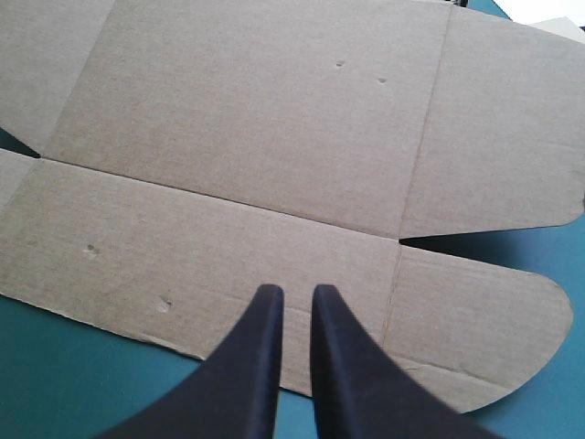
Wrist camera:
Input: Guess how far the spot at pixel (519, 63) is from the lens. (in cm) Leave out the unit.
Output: 30.3
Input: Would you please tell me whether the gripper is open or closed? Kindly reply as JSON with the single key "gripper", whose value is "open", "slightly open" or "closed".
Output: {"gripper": "slightly open"}
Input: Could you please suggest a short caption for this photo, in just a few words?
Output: Flattened cardboard on a teal surface
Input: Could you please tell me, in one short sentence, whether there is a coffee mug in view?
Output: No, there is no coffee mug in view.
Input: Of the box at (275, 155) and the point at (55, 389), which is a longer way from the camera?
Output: box
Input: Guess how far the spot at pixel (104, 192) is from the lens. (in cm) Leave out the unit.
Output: 31.9
